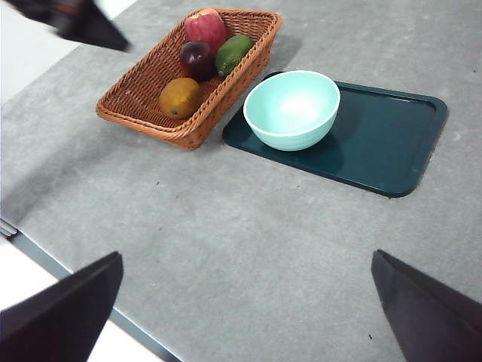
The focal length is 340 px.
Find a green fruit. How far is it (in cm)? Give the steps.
Position in the image: (232, 51)
Opposite edges: (217, 70), (246, 35)
Apparent size = √((246 − 217)² + (70 − 35)²) = 45 px
True size ≈ 7.2 cm
Depth = focal length × true size / apparent size = 340 × 7.2 / 45 = 54.4 cm
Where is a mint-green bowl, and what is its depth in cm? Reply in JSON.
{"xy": [293, 108], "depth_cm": 47.2}
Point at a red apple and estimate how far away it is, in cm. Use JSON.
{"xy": [205, 26], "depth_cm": 56.3}
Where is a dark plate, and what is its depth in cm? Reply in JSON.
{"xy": [392, 144], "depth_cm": 41.4}
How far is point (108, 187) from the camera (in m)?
0.491
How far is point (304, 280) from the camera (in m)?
0.343
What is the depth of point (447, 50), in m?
0.495
